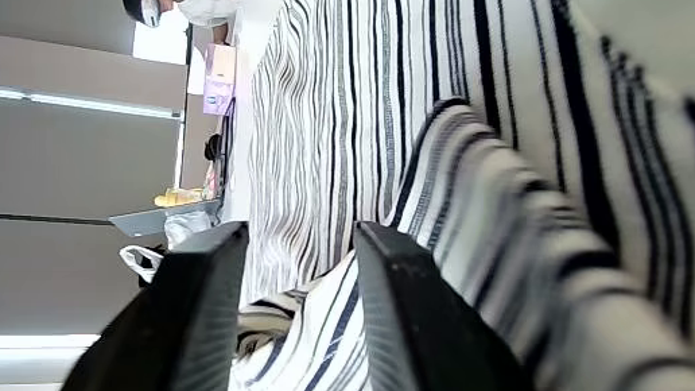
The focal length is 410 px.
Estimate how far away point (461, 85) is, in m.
0.124
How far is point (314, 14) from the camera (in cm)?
24.9
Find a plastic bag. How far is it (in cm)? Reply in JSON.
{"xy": [181, 223], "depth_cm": 98.7}
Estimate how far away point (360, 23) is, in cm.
18.6
